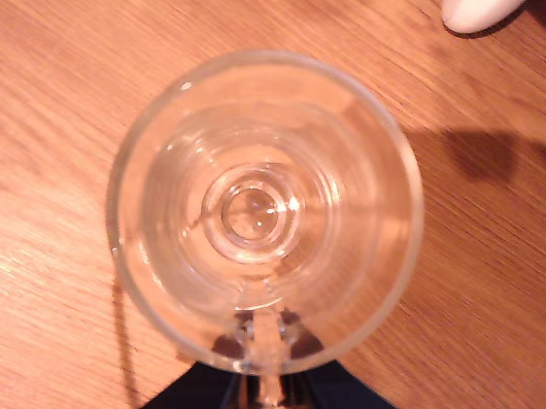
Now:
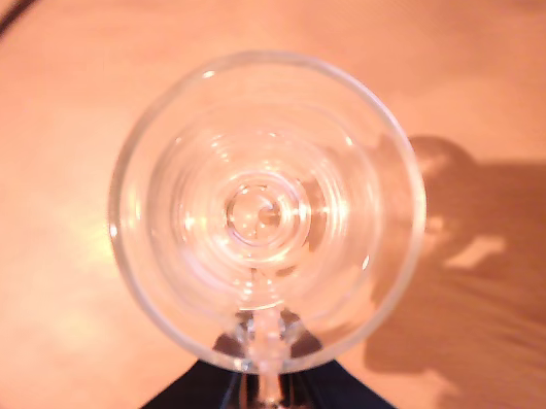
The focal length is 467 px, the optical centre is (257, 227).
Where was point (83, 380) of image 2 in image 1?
out of view
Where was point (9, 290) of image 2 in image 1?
out of view
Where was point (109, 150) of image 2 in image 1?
out of view
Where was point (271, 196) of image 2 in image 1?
moved
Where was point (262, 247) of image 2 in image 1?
moved
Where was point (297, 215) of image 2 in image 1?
moved
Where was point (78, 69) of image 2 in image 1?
out of view
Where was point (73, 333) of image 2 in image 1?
out of view
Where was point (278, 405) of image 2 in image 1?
moved
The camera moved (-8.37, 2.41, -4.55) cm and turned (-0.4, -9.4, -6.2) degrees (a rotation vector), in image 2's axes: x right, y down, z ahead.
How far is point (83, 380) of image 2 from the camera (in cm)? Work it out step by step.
Same point in image 1: out of view, so can't triangulate
Estimated depth ≈ 26.6 cm
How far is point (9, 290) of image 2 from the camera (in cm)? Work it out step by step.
Same point in image 1: out of view, so can't triangulate
Estimated depth ≈ 26.8 cm
